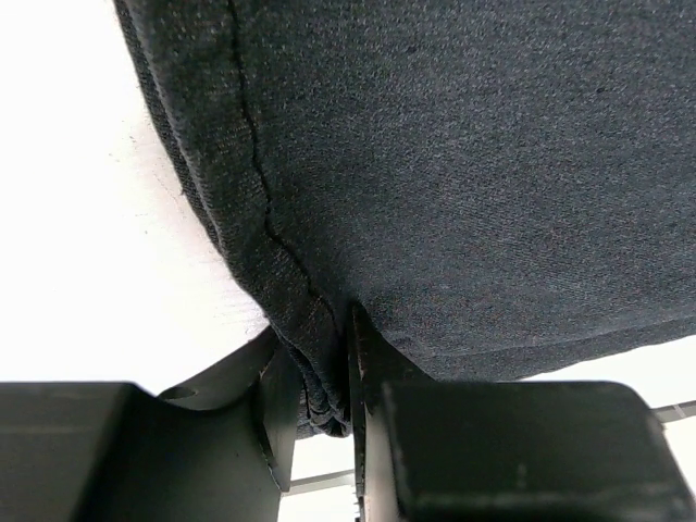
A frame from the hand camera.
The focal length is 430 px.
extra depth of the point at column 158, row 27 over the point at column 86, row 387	3.4 cm.
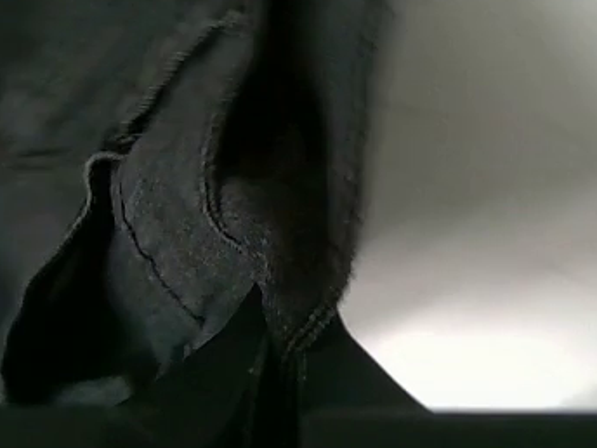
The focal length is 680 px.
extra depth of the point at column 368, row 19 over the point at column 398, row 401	12.6 cm.
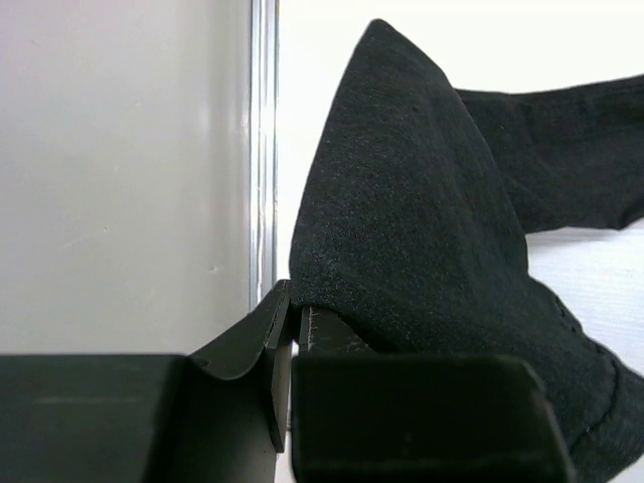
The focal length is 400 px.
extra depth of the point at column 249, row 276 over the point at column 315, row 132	6.5 cm.
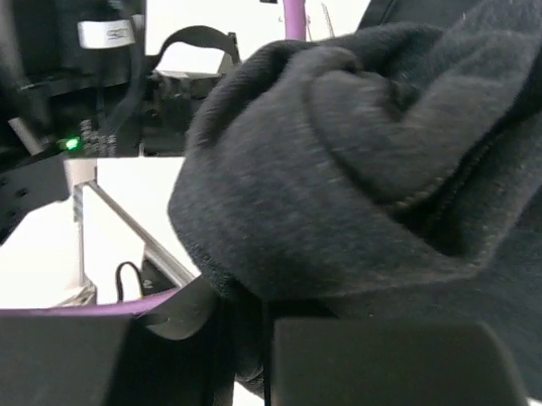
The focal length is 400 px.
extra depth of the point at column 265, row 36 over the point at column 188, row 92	11.3 cm.
